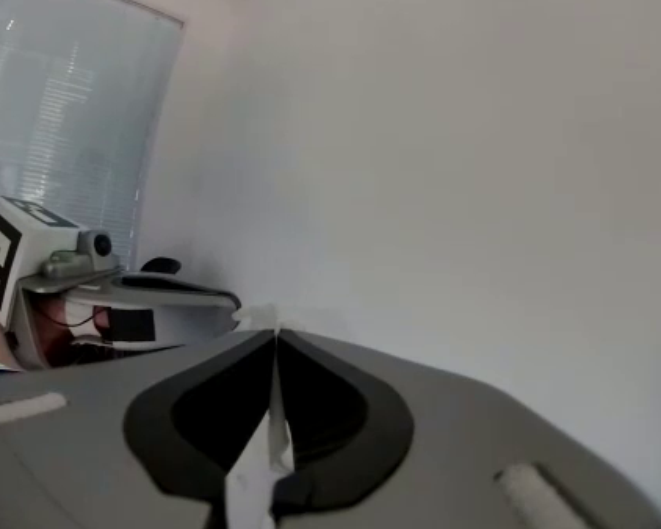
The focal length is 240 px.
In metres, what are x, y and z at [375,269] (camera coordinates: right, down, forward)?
(0.094, 0.012, 0.513)

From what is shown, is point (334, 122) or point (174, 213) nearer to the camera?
point (334, 122)

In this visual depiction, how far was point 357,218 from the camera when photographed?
20.95 inches

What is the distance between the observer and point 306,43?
1.948 ft

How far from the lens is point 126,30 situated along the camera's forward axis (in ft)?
1.774

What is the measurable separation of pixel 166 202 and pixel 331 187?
3.144 ft

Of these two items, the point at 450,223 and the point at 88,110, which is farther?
the point at 88,110

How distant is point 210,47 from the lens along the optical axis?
936 mm

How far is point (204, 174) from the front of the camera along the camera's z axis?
1065 mm

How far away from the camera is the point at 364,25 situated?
459mm

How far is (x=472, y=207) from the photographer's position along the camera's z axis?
39.1 centimetres

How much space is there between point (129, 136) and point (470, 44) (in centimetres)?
136.9

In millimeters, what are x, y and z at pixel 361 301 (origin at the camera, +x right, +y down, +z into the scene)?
(67, 81, 535)

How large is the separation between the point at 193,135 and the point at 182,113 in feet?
0.465

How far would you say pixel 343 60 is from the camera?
0.514 metres

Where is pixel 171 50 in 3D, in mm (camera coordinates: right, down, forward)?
(-842, -1176, 773)

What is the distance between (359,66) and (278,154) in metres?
0.366

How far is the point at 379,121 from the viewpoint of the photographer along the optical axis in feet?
1.572

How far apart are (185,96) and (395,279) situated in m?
1.387

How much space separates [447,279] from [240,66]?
50.95 inches

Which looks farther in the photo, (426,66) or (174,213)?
(174,213)
